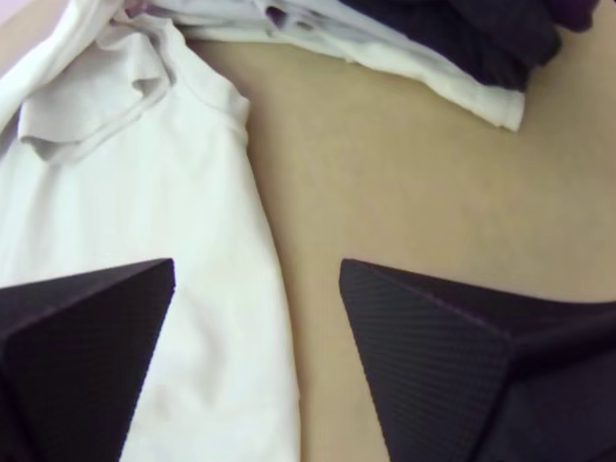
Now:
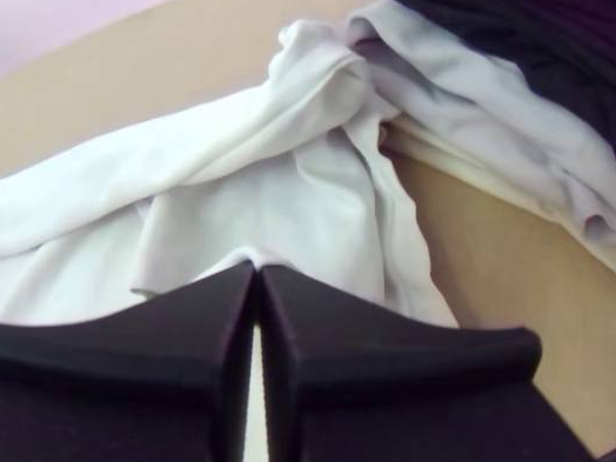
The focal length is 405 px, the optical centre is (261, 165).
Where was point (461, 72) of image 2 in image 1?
out of view
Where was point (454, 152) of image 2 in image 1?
[202, 21]
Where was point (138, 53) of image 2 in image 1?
[8, 45]
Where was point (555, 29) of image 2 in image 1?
out of view
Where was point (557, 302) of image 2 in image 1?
[296, 89]
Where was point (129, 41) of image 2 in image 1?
[1, 40]
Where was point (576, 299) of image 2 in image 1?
[312, 83]
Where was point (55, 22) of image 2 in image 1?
out of view
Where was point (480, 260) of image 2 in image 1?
[232, 80]
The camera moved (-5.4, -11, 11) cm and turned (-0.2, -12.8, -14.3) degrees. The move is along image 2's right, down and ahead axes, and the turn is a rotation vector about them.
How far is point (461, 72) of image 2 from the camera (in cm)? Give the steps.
Match in image 1: out of view, so can't triangulate
Depth by eye ≈ 16.9 cm
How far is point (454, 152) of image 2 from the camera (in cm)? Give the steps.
Match in image 1: (202, 21)
Lens distortion: too large to triangulate
Depth by eye ≈ 19.7 cm
